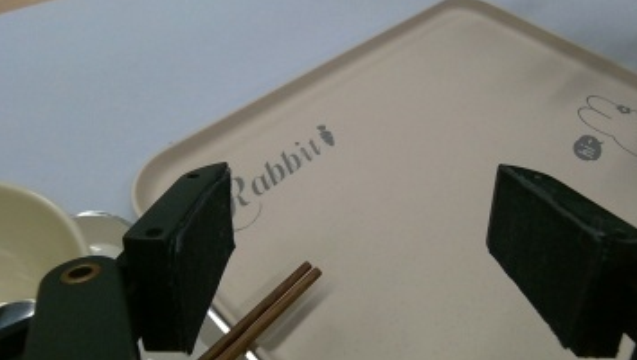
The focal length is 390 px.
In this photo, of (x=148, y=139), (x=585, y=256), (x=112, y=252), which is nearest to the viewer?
(x=585, y=256)

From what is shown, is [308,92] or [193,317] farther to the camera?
[308,92]

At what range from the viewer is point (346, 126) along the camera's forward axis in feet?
0.892

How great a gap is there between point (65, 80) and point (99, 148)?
79mm

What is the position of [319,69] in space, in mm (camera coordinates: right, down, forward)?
(1, -84, 296)

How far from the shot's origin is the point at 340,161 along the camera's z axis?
25.1 centimetres

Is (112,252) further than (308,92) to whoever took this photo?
No

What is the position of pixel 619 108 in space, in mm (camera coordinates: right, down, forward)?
(248, -59, 317)

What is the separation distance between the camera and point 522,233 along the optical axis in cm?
8.8

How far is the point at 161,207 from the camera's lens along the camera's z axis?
0.265ft

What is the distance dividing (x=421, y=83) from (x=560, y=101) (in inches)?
4.58

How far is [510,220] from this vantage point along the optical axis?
0.094 m

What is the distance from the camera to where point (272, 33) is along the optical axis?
34.5cm

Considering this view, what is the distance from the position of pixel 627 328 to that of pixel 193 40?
33.6cm

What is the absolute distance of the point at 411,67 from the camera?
327 millimetres

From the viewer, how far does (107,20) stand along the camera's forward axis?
33.4 centimetres

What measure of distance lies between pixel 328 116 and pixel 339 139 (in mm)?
23

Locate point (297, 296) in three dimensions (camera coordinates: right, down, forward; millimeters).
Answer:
(-9, 52, 175)

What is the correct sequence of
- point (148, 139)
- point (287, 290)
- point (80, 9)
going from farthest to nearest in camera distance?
1. point (80, 9)
2. point (148, 139)
3. point (287, 290)

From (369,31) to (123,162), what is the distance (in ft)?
0.798

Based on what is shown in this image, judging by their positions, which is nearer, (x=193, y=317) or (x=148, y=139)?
(x=193, y=317)

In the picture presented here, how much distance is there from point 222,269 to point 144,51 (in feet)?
0.899

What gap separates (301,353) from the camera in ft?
0.567
